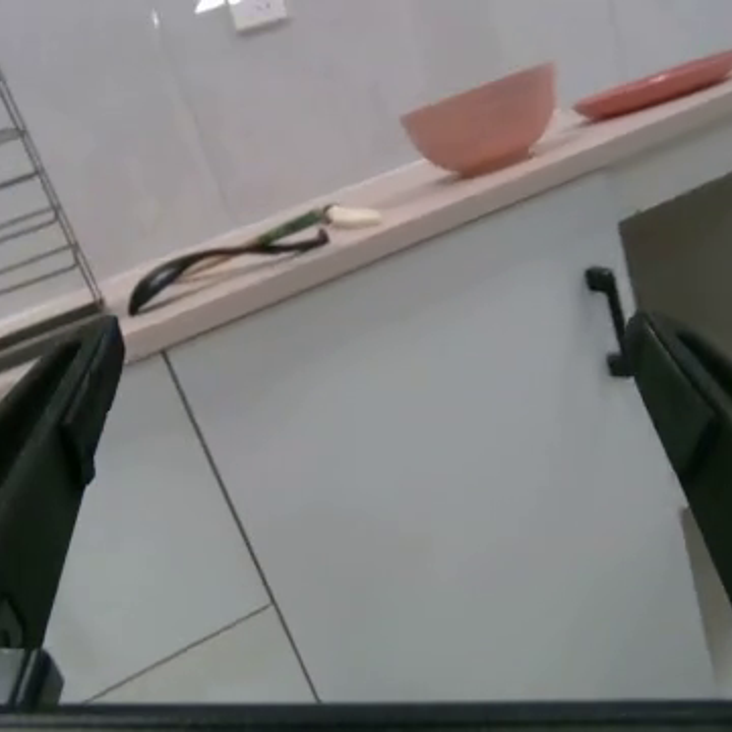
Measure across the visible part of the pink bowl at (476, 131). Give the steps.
Actual size ≈ 12.5 cm
Edge pixels: (421, 152), (554, 103)
Apparent size = √((554 - 421)² + (152 - 103)²) = 142 px
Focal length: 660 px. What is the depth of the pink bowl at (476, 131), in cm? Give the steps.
Depth = focal length · actual size / apparent size = 660 · 12.5 / 142 = 58.1 cm
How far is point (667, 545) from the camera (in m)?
0.652
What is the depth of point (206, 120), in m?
1.011
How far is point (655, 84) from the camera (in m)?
0.650
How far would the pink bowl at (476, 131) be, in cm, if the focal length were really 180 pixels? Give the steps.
Depth = focal length · actual size / apparent size = 180 · 12.5 / 142 = 15.8 cm
